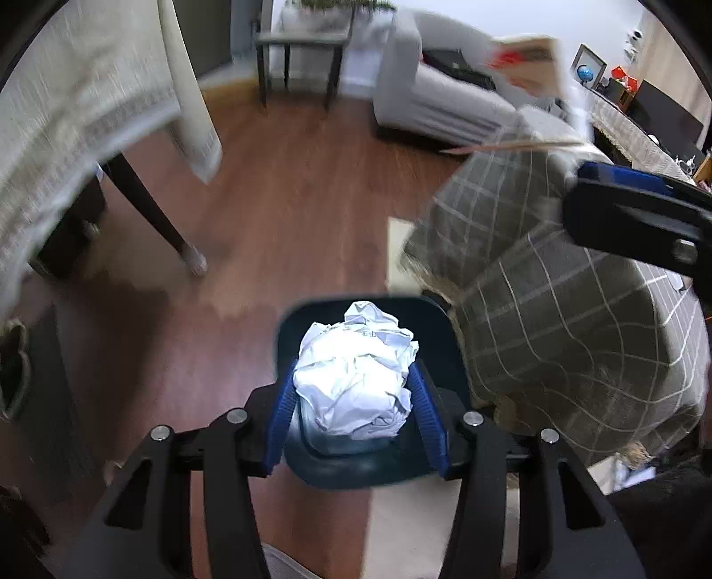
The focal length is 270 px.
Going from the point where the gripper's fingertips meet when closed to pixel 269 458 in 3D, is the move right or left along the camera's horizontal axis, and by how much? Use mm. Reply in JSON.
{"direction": "left", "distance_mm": 24}

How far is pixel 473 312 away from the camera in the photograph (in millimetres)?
273

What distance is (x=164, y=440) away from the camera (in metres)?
0.057

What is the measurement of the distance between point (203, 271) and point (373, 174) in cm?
66.8

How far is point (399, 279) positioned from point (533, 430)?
1.704 ft

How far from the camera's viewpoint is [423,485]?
1.553 ft

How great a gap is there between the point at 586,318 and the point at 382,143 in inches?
45.01

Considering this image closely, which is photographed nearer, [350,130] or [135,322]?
[135,322]

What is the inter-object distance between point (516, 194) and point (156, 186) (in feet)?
3.609

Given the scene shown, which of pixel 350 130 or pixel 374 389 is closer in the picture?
pixel 374 389

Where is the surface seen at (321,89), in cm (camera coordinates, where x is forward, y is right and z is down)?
(133.2, -19.6, -126.7)

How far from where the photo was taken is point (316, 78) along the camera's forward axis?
4.159 ft

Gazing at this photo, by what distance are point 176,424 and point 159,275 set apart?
401 mm

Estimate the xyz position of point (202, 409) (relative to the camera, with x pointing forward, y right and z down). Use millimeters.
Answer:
(484, -324, 246)

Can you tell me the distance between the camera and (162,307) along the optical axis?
1.881ft

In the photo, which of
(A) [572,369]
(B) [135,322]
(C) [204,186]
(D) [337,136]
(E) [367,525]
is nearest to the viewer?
(A) [572,369]

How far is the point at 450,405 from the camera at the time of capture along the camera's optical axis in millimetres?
87

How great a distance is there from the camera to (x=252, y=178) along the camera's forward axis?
83.9 centimetres

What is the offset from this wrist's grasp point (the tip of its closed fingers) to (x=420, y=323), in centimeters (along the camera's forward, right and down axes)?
(26.0, 9.8, 0.6)

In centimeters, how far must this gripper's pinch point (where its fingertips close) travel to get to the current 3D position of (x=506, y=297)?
17.1

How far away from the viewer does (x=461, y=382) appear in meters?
0.312

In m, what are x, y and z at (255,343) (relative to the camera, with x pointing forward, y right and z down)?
(0.580, -0.221, 0.108)

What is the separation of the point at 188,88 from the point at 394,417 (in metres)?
0.458

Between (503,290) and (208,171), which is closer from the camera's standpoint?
(503,290)

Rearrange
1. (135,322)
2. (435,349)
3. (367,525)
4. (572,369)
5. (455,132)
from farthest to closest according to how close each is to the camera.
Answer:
(455,132), (135,322), (367,525), (435,349), (572,369)

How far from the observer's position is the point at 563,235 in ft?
0.518

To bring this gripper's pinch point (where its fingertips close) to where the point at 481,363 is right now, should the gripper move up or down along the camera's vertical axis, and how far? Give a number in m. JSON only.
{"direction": "down", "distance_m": 0.038}
